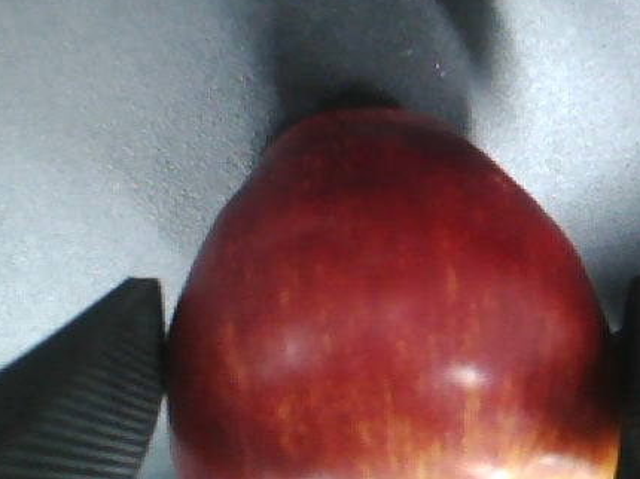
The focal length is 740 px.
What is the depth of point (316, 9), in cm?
13.7
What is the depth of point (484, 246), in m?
0.096
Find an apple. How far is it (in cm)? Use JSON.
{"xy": [390, 345], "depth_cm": 8.8}
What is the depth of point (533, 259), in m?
0.099
